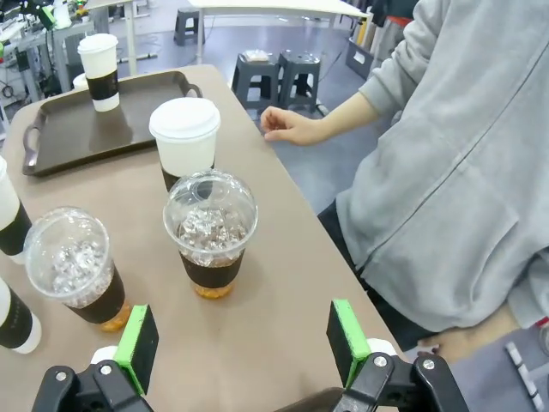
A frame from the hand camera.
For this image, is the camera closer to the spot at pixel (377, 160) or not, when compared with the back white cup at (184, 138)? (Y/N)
N
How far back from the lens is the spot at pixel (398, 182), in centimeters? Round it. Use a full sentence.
The camera is separated from the spot at pixel (398, 182) by 43 cm.
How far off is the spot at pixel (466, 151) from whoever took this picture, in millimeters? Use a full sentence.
The spot at pixel (466, 151) lies at roughly 333 mm from the camera.
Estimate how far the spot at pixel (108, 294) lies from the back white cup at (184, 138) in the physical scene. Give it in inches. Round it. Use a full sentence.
The distance from the back white cup at (184, 138) to the spot at pixel (108, 294) is 8 in.
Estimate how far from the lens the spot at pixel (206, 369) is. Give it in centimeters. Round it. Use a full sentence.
The spot at pixel (206, 369) lies at roughly 33 cm from the camera.
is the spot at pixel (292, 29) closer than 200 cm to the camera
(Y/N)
N
